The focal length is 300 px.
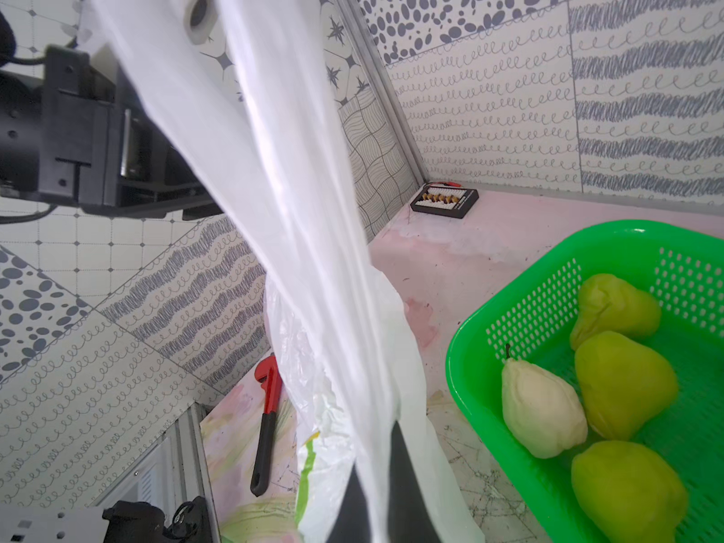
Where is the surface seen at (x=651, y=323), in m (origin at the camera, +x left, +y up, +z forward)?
(-0.287, -0.048, 0.287)

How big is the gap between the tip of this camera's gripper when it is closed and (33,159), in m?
0.201

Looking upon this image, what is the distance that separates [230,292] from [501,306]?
0.521 metres

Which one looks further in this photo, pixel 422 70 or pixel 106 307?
pixel 422 70

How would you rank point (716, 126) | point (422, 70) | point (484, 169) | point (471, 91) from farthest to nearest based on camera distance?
point (484, 169) > point (422, 70) > point (471, 91) > point (716, 126)

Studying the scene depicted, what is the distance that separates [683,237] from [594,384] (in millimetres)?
155

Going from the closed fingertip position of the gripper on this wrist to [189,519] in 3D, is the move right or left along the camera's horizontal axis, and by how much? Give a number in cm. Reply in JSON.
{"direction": "left", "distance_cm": 25.3}

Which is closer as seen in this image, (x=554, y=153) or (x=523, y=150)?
(x=554, y=153)

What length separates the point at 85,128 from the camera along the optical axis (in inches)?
5.37

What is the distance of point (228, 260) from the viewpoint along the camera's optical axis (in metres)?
0.614

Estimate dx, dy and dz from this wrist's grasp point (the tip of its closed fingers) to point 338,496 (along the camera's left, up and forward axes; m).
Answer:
(0.015, -0.038, 0.033)

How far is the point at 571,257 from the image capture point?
32.8cm

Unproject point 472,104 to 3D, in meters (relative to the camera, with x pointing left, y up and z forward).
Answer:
(-0.208, 0.293, 0.556)

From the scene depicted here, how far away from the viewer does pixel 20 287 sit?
471 mm

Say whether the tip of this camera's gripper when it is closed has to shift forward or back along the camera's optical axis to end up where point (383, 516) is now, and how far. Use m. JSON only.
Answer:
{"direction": "back", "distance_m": 0.034}

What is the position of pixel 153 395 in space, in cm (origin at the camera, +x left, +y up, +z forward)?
(40.1, -22.3, 61.2)

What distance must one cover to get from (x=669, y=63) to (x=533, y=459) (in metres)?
0.435

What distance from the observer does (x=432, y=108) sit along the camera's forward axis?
0.635 metres

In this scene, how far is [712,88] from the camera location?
314 mm

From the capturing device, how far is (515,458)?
0.235m

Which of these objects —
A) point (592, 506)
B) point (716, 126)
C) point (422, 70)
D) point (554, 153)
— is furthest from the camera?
point (422, 70)

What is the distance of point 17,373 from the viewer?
49.8 cm

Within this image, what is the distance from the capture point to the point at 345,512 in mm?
64

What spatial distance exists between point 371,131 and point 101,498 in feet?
2.885

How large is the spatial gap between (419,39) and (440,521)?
0.651 metres

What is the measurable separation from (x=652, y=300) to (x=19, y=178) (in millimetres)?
480

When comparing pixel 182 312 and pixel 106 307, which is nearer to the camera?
pixel 106 307
